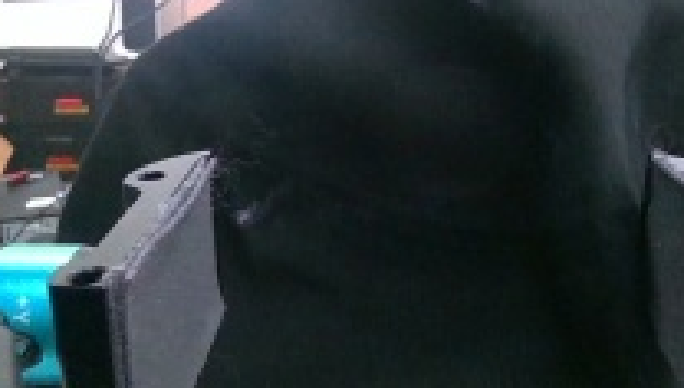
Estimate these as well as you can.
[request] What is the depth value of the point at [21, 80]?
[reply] Its depth is about 251.0 cm.
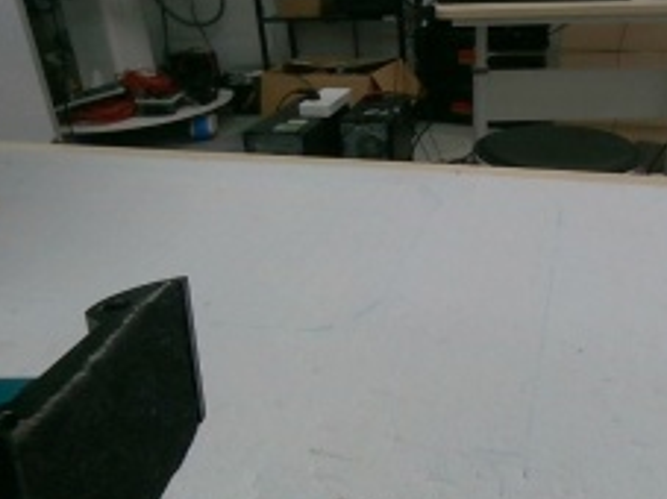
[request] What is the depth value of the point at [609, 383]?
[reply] Its depth is about 20.1 cm.
